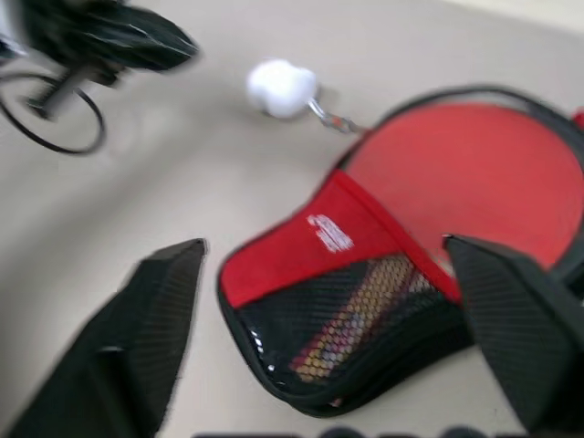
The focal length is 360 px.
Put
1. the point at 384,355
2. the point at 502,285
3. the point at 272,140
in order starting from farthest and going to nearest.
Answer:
the point at 272,140
the point at 384,355
the point at 502,285

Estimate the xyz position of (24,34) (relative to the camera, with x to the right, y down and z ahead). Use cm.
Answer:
(-14.8, -10.4, 19.9)

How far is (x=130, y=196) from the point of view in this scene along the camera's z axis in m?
0.326

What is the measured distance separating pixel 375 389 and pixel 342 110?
237 millimetres

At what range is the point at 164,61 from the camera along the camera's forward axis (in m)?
0.185

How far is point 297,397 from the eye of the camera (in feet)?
0.637

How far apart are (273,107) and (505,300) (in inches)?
11.54

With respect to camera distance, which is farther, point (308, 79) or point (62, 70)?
point (308, 79)

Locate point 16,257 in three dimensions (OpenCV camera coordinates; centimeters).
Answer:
(-23.9, 3.3, 31.4)

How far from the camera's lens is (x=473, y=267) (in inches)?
3.52

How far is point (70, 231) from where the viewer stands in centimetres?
31.8

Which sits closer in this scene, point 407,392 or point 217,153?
point 407,392

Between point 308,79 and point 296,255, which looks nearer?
point 296,255

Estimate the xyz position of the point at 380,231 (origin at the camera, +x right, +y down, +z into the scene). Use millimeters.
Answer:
(60, 7, 233)

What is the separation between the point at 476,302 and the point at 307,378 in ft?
0.431

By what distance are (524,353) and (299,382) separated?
0.481 ft

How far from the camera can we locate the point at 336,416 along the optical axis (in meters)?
0.203

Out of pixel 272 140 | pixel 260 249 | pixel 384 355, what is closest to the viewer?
pixel 384 355

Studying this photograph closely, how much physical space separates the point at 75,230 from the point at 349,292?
25.0 centimetres

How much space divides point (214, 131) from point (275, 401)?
24.6 cm

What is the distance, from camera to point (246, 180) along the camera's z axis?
30.9cm

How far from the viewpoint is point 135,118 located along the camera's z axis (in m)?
0.384

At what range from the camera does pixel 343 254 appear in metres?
0.229
